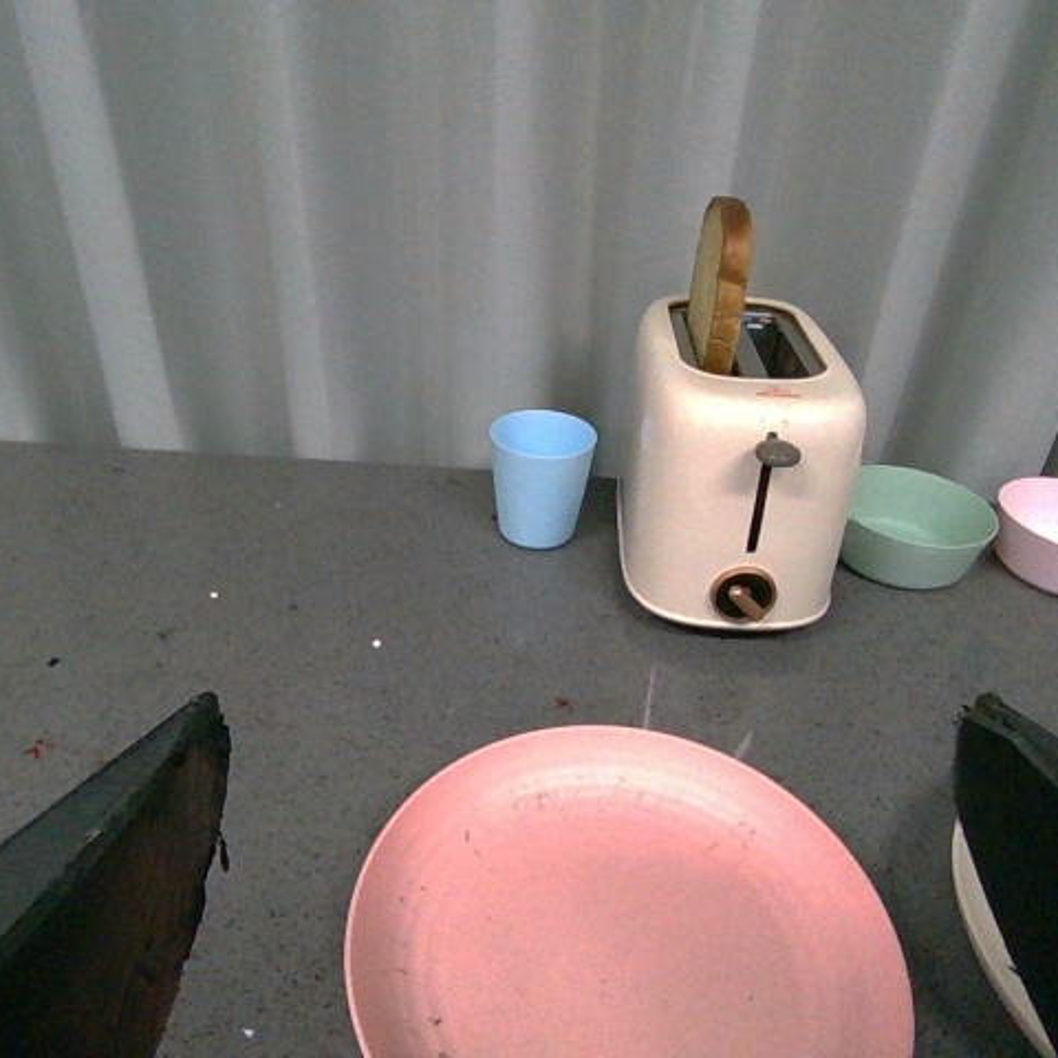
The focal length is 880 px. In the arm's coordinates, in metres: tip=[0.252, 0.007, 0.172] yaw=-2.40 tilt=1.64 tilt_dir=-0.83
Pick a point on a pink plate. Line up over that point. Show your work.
Pink plate: at (631, 904)
Spot straight below the gripper: below the image
Offset right in the image ~ 0.055 m
Offset up in the image ~ 0.204 m
Image right, in the arm's axes = (cos(yaw), sin(yaw)) = (cos(-2.40), sin(-2.40)) = (-0.737, -0.675)
Image up, in the arm's axes = (-sin(yaw), cos(yaw)) = (0.675, -0.737)
Move = offset right * image right + offset up * image up = 0.055 * (-0.737, -0.675) + 0.204 * (0.675, -0.737) = (0.097, -0.187) m
Target = tip + move = (0.252, 0.007) + (0.097, -0.187) = (0.349, -0.180) m
Length of the move = sqrt(0.097**2 + (-0.187)**2) = 0.211 m
Already lined up (within 0.02 m)? 0.211 >= 0.02, so no
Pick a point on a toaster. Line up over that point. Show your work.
Toaster: at (739, 499)
Spot straight below the gripper: below the image
Offset right in the image ~ 0.132 m
Offset up in the image ~ 0.388 m
Image right, in the arm's axes = (cos(yaw), sin(yaw)) = (cos(-2.40), sin(-2.40)) = (-0.737, -0.675)
Image up, in the arm's axes = (-sin(yaw), cos(yaw)) = (0.675, -0.737)
Move = offset right * image right + offset up * image up = 0.132 * (-0.737, -0.675) + 0.388 * (0.675, -0.737) = (0.165, -0.375) m
Target = tip + move = (0.252, 0.007) + (0.165, -0.375) = (0.417, -0.368) m
Length of the move = sqrt(0.165**2 + (-0.375)**2) = 0.410 m
Already lined up (within 0.02 m)? 0.410 >= 0.02, so no
